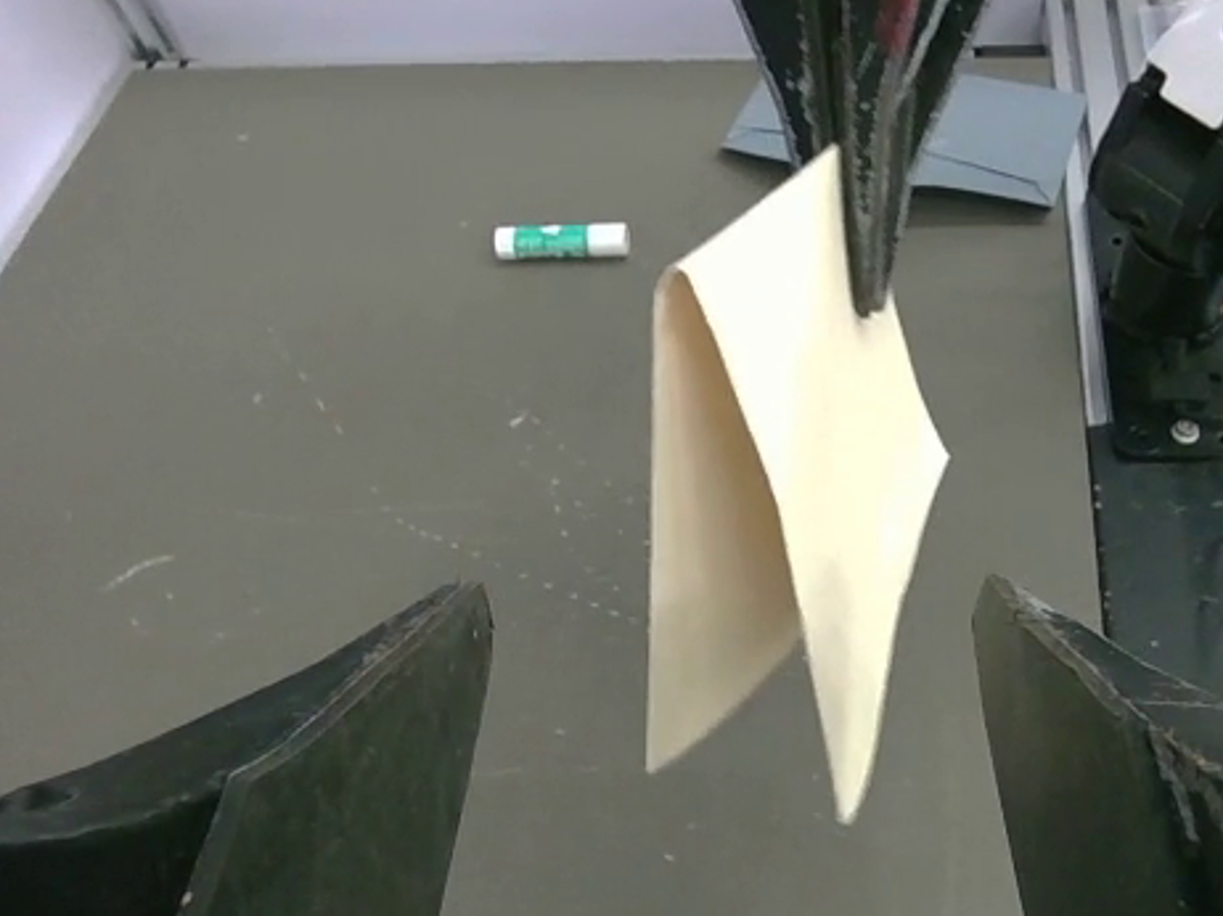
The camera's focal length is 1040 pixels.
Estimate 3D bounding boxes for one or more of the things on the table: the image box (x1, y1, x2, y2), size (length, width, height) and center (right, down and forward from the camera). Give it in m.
green white glue stick: [492, 222, 630, 259], [0.080, 0.019, 0.018], [-0.030, -0.132, 0.654] m

